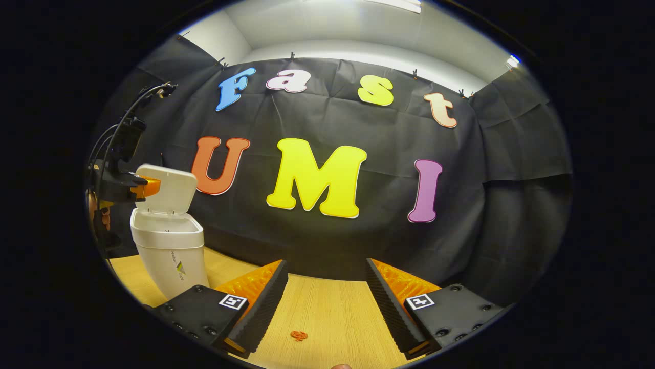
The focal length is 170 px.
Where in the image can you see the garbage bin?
(169, 251)

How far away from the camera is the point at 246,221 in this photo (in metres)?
0.623

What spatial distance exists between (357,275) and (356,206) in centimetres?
37.9

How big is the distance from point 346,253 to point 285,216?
0.305 m

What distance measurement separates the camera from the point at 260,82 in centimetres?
69.4

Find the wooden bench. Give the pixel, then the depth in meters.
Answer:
(333, 312), 0.402 meters

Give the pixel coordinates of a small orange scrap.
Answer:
(298, 334)

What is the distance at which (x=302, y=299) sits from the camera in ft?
1.518

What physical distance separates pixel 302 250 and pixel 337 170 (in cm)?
40.1

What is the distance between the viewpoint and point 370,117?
0.680 metres

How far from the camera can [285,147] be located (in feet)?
2.141

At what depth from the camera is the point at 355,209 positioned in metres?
0.631

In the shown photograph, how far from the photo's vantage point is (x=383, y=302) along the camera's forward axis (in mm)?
83

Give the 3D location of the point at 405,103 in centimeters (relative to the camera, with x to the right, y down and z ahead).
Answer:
(40.5, -51.7, 69.4)

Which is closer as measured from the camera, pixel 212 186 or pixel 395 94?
pixel 212 186

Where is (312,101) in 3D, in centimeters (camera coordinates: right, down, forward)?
(-8.0, -48.7, 69.1)

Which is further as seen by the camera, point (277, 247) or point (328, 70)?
point (328, 70)

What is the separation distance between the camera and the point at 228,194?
62.9cm

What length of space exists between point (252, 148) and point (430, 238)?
943mm
